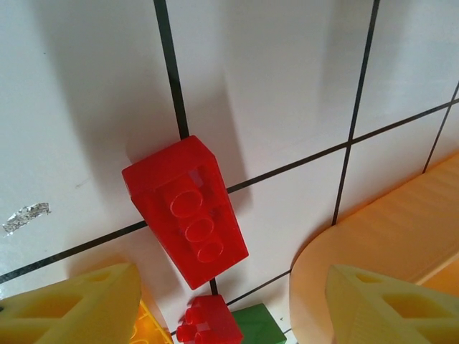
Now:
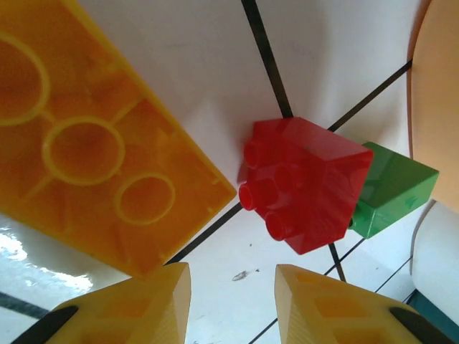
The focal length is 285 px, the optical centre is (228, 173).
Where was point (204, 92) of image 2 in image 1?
[175, 287]
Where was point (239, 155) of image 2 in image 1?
[182, 310]
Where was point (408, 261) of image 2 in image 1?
out of view
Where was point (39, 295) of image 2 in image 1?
out of view
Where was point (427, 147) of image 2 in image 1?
[293, 313]
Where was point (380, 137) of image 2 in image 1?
[269, 300]
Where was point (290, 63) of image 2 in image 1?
[221, 274]
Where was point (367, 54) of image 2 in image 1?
[265, 268]
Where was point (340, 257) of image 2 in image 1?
out of view
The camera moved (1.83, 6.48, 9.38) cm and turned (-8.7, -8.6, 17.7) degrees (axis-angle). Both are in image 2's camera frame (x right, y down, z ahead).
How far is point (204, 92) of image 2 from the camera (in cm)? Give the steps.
In image 1: (175, 287)
Lens distortion: small
With the camera's turn undone = (175, 287) rotated by (8.7, 8.6, -17.7) degrees = (248, 243)
Shift in y = 243 - 92 = 151 px
Pixels from centre = 243 - 173 = 70 px
Depth = (focal length * move down - pixels from centre * move ahead) / shift = (285 * 6.48 - 70 * 9.38) / 151 = (1846.8 - 656.6) / 151 = 1190.2 / 151 = 7.9 cm
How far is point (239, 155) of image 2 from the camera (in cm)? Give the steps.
In image 1: (182, 310)
Lens distortion: small
With the camera's turn undone = (182, 310) rotated by (8.7, 8.6, -17.7) degrees = (261, 261)
Shift in y = 261 - 155 = 106 px
Pixels from centre = 261 - 173 = 88 px
Depth = (focal length * move down - pixels from centre * move ahead) / shift = (285 * 6.48 - 88 * 9.38) / 106 = (1846.8 - 825.44) / 106 = 1021.36 / 106 = 9.6 cm
